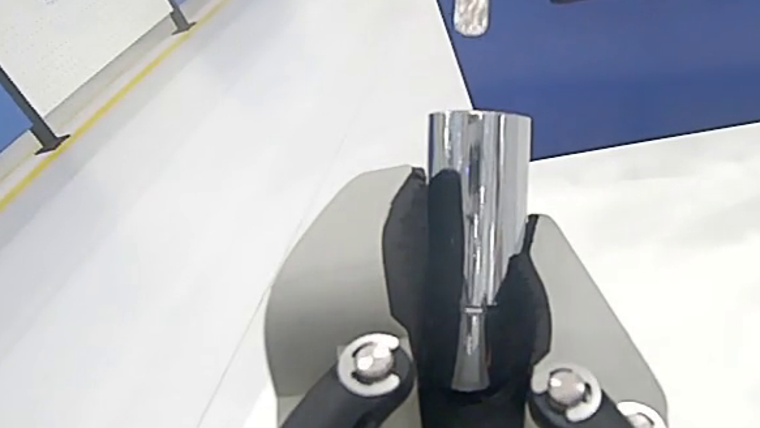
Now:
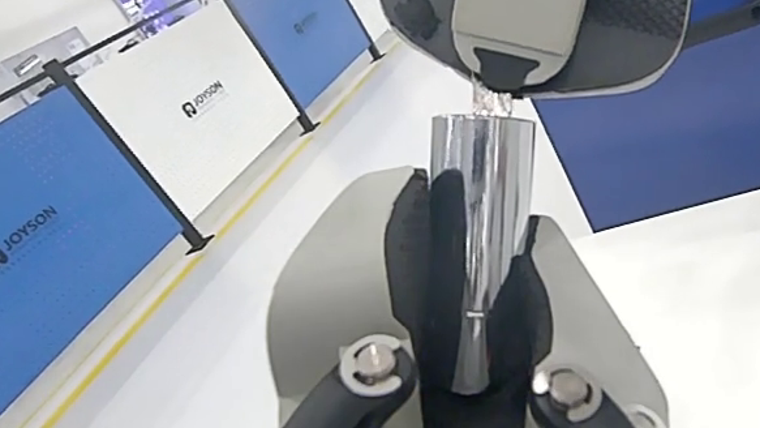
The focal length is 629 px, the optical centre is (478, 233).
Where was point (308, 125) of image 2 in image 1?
[182, 24]
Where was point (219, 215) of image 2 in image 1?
[76, 114]
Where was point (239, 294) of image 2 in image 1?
[97, 202]
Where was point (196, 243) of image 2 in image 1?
[47, 142]
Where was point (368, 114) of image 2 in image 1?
[250, 19]
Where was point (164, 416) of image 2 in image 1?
[11, 329]
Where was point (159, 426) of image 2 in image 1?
[5, 338]
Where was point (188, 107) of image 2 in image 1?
out of view
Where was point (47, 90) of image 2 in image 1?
out of view
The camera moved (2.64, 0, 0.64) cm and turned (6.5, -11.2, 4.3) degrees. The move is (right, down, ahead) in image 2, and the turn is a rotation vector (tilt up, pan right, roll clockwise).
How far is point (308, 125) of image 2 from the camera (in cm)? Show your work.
Match in image 1: (182, 24)
Lens distortion: small
Corrected for the turn = (182, 24) rotated by (-6.5, 11.2, -4.3) degrees = (316, 128)
Shift in x = 316 - 308 = 8 px, too small to triangulate
Depth ≈ 462.9 cm
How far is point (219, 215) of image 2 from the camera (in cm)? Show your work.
Match in image 1: (76, 114)
Lens distortion: too large to triangulate
Depth ≈ 378.9 cm
